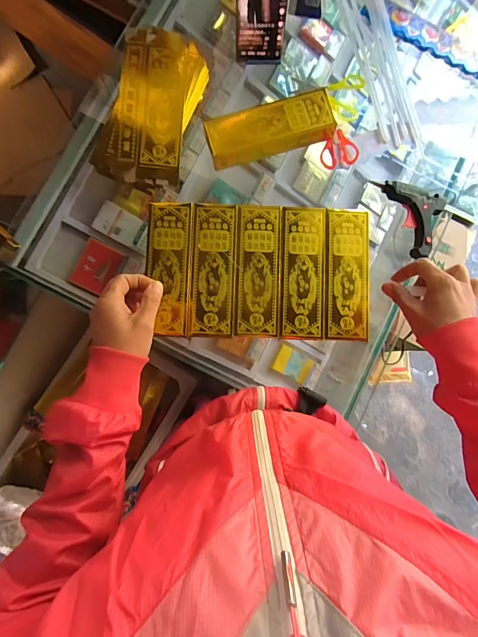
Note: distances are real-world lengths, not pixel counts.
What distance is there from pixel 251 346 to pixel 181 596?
486 mm

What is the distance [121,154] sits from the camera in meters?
0.49

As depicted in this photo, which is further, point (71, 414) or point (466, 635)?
point (71, 414)

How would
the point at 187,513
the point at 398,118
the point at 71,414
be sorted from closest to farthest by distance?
the point at 187,513, the point at 71,414, the point at 398,118

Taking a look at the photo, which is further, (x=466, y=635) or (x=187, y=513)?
(x=187, y=513)

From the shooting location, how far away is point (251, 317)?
47.6cm

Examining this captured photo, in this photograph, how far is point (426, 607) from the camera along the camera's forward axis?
0.17 metres

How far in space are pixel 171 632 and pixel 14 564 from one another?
221 mm

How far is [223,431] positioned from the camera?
297 millimetres

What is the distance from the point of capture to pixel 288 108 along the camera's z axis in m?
0.50

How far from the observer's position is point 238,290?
0.48 meters

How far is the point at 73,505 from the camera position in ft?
0.99

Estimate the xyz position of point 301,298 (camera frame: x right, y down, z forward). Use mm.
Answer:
(91, -30, 481)

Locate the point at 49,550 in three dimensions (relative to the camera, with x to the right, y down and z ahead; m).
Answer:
(-0.164, 0.201, 0.286)

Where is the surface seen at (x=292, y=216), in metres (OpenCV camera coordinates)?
(0.079, -0.151, 0.489)

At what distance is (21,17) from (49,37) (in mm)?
115

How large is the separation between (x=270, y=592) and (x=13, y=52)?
1966 mm

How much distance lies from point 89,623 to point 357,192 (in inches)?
30.12

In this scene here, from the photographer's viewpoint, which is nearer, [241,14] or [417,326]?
[417,326]

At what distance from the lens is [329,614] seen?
163 millimetres

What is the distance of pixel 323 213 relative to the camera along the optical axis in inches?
19.34

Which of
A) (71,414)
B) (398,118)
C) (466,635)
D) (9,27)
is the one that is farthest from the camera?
(9,27)

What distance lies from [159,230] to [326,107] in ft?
1.03
